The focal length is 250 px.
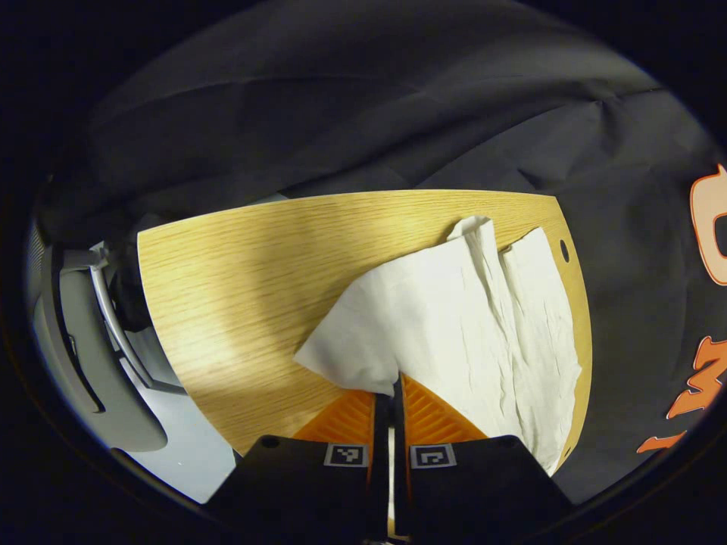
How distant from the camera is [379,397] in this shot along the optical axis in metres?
0.109

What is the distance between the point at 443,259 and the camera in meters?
0.193

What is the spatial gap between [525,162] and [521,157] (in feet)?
0.058

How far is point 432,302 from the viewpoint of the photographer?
17.7 cm

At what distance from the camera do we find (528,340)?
0.789 ft

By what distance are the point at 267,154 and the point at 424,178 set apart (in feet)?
1.408

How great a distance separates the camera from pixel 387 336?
0.151 metres

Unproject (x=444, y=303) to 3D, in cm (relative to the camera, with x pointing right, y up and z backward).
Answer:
(6.4, -2.8, -18.3)

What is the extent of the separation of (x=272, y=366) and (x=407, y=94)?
0.556 metres

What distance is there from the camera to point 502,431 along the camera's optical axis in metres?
0.184

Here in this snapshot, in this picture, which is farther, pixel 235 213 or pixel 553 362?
pixel 553 362

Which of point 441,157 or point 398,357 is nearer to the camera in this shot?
point 398,357

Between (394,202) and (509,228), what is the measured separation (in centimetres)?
19.4

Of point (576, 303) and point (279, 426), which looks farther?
point (576, 303)

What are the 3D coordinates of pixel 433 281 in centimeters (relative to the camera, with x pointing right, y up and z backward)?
(5.4, -0.8, -18.2)

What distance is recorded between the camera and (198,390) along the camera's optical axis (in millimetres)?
98

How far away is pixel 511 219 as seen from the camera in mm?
294

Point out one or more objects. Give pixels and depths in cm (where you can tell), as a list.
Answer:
- grey chair (87, 356)
- light wooden table (238, 288): 12.4 cm
